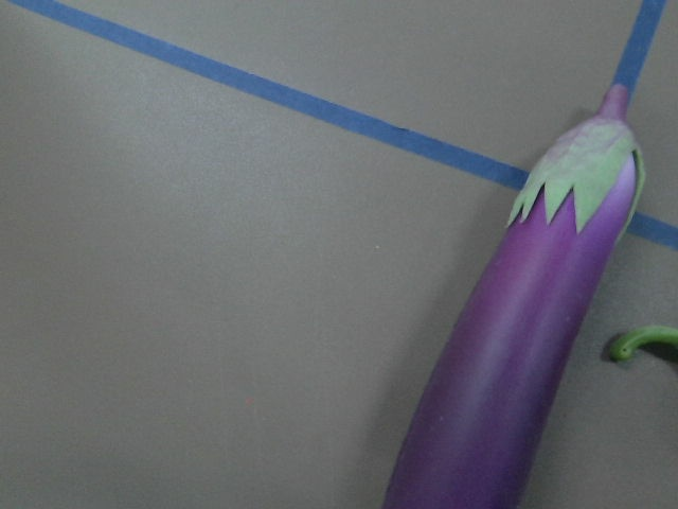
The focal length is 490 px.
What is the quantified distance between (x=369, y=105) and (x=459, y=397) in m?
0.14

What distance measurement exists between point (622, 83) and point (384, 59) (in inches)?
4.21

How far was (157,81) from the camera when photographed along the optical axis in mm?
239

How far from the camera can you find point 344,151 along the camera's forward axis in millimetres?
222

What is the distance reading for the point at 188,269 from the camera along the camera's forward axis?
0.21m

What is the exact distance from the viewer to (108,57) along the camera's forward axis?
245 millimetres

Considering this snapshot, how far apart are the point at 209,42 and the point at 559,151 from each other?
6.70 inches

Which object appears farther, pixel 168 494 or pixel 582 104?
pixel 582 104

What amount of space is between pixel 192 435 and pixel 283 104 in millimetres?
150

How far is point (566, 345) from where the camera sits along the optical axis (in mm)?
164

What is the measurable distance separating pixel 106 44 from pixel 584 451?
0.927 ft

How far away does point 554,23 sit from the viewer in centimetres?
23.1

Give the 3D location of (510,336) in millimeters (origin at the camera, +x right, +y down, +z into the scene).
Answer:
(56, 26, 162)

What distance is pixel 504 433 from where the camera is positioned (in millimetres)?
155

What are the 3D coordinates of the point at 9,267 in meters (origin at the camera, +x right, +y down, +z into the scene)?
(-0.149, 0.005, 0.221)

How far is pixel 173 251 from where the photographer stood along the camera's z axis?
21.7cm

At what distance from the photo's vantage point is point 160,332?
0.684 ft

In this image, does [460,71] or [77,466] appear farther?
[460,71]

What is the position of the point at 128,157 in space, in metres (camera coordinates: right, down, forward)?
(-0.099, -0.047, 0.231)

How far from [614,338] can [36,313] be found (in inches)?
9.50

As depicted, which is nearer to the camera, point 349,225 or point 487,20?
point 349,225
